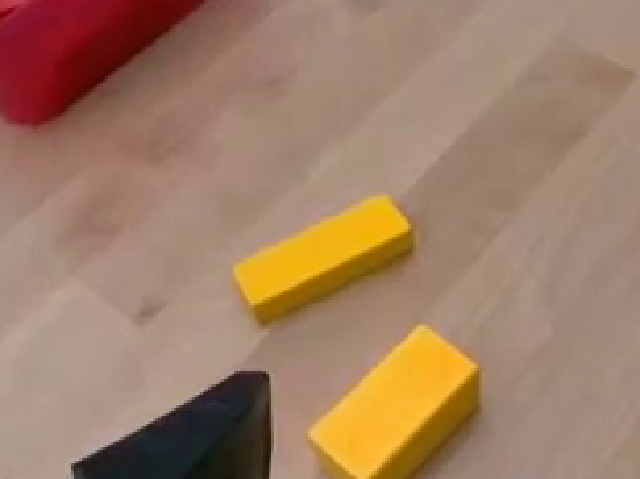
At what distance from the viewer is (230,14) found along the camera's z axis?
0.489 m

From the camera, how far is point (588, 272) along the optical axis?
352 mm

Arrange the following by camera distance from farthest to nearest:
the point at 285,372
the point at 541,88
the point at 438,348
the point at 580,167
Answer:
the point at 541,88
the point at 580,167
the point at 285,372
the point at 438,348

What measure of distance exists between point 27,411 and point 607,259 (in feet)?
0.817

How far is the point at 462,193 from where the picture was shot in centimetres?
38.8

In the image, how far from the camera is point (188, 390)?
34.9cm

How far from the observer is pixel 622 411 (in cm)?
31.3

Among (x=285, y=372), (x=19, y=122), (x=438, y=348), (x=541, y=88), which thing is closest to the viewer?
(x=438, y=348)

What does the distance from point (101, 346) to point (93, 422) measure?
1.39 inches

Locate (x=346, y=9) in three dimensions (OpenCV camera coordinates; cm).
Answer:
(1.6, -12.7, 47.7)

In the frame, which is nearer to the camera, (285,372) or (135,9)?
(285,372)

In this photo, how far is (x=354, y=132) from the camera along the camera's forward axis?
421 millimetres

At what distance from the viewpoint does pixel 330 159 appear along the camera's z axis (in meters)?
0.412

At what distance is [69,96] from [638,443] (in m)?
0.327

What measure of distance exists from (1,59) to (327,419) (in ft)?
0.801

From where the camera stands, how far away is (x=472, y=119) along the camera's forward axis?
1.358ft

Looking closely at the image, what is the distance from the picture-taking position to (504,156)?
0.397m

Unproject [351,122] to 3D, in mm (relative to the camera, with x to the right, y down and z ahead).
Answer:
(16, -57, 425)

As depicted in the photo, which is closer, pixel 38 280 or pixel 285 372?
pixel 285 372

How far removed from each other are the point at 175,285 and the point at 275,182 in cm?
6.9

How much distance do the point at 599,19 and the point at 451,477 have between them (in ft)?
0.864

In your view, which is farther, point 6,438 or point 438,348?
point 6,438

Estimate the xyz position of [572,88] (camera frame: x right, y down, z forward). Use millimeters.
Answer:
(125, -75, 416)
